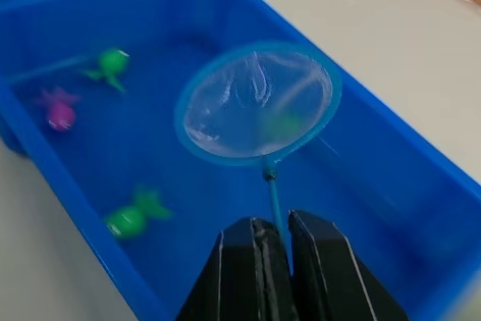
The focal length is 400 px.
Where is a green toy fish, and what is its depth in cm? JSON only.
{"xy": [114, 59], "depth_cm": 29.5}
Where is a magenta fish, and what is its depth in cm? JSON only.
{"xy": [59, 102], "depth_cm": 27.2}
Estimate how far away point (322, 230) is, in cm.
7.9
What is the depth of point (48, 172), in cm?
19.5
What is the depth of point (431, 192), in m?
0.25
